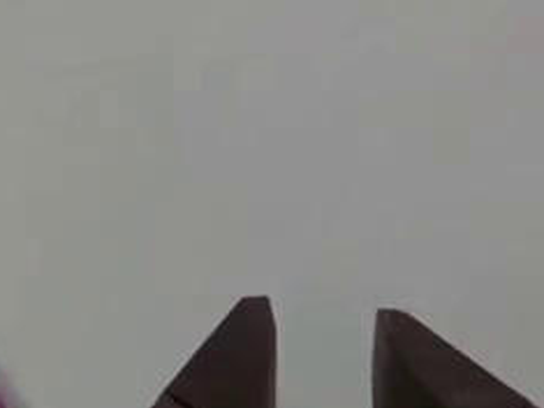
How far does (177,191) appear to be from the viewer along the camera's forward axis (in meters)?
0.239

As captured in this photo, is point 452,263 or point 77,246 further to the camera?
point 77,246

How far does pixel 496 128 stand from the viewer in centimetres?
20.5

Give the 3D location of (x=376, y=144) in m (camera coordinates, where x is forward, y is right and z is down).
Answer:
(0.218, 0.030, -0.017)

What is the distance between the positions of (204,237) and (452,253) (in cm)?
7.5

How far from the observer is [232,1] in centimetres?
25.3

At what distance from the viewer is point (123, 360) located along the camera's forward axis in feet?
0.750

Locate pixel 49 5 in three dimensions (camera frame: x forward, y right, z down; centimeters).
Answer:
(28.4, -8.4, -7.5)

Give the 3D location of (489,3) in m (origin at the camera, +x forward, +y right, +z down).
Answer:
(0.217, 0.062, -0.057)

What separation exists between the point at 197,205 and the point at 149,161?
0.082 ft

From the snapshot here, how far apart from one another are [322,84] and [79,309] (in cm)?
10.5

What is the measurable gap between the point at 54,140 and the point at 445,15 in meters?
0.138

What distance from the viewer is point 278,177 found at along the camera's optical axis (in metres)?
0.227

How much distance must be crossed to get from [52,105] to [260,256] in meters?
0.103

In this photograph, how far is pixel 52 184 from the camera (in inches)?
10.20

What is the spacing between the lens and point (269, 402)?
0.074 metres

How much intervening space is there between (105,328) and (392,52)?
122 mm

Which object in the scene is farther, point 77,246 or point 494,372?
point 77,246

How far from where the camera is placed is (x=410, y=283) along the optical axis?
0.663 feet

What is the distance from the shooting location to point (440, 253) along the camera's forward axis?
0.201 meters
